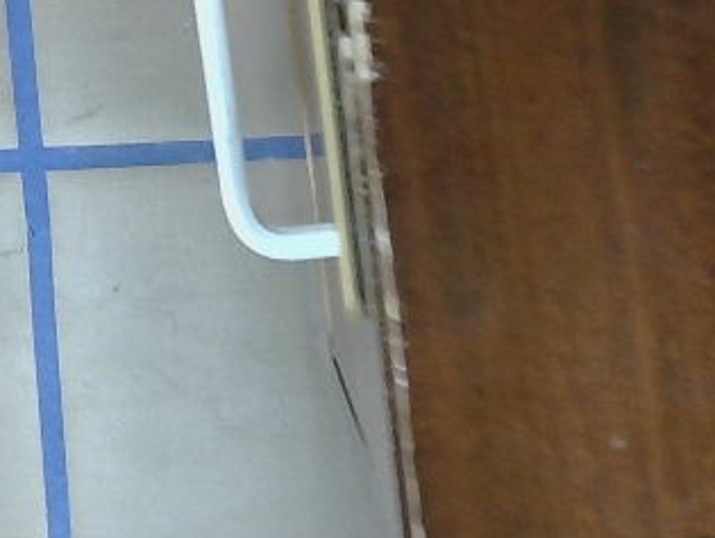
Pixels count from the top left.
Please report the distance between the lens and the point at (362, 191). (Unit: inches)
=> About 9.9 in.
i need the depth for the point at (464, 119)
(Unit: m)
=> About 0.239 m.
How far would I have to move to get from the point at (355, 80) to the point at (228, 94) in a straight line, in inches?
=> About 2.9 in.
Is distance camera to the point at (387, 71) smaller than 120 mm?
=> No.
